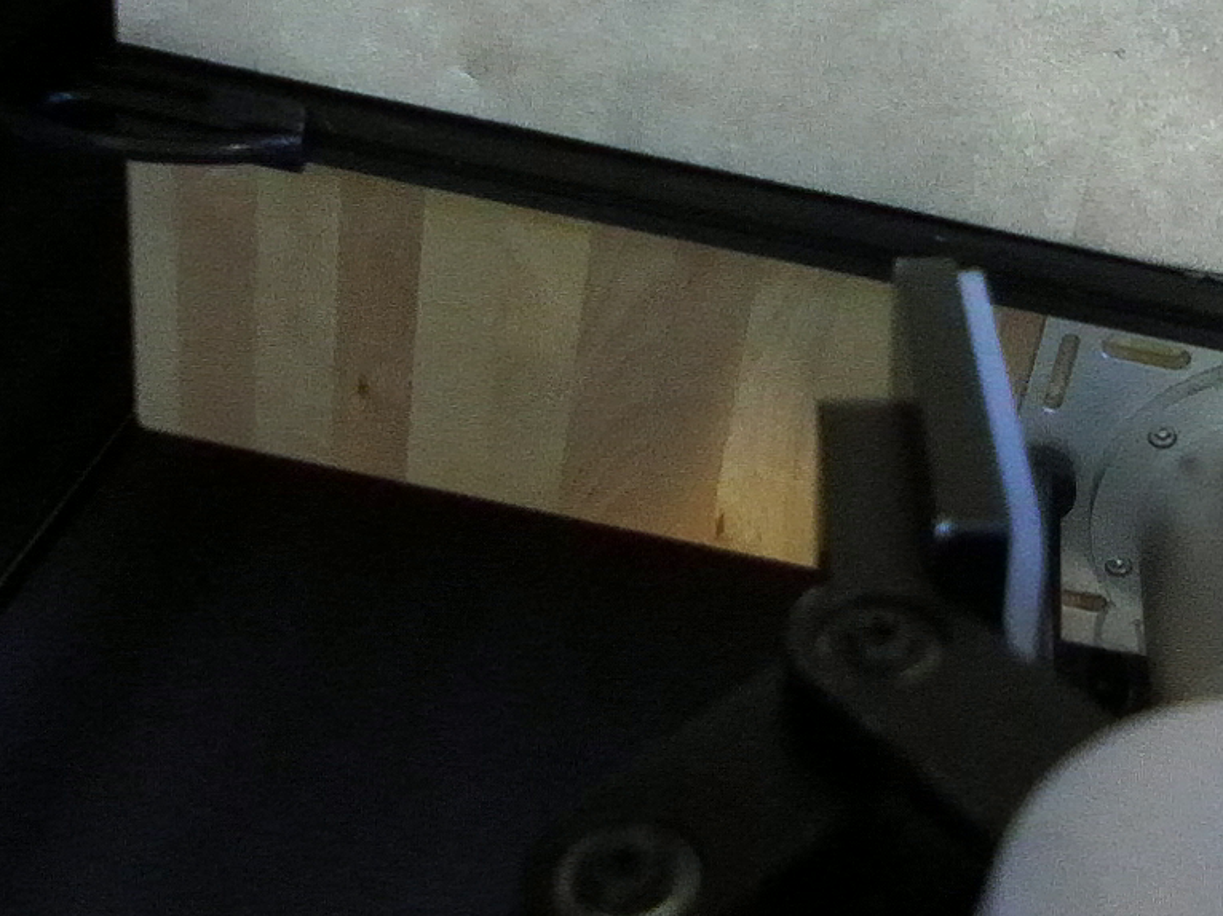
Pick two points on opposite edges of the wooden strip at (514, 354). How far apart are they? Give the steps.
True size ≈ 5.6 cm
Opposite edges: (415, 341), (575, 362)
Apparent size = √((575 − 415)² + (362 − 341)²) = 161 px
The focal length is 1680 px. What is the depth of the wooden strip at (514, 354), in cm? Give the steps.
Depth = focal length × true size / apparent size = 1680 × 5.6 / 161 = 58.4 cm
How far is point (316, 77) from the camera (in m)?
0.525
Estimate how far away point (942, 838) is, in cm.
9.5
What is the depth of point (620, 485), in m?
0.600
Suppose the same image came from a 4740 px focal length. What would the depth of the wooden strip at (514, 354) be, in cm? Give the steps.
Depth = focal length × true size / apparent size = 4740 × 5.6 / 161 = 164.9 cm
